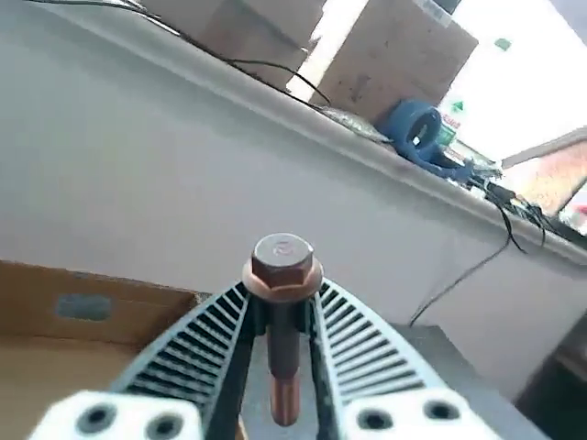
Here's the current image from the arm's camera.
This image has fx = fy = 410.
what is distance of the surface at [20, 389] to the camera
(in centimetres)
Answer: It's about 30.2 centimetres away.
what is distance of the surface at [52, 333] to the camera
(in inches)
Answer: Roughly 13.9 inches.
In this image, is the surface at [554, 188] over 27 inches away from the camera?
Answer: yes
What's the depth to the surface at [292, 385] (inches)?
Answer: Approximately 5.0 inches.
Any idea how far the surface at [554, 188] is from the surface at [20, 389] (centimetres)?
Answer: Straight line: 140.2 centimetres.
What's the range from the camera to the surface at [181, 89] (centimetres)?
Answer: About 39.8 centimetres.
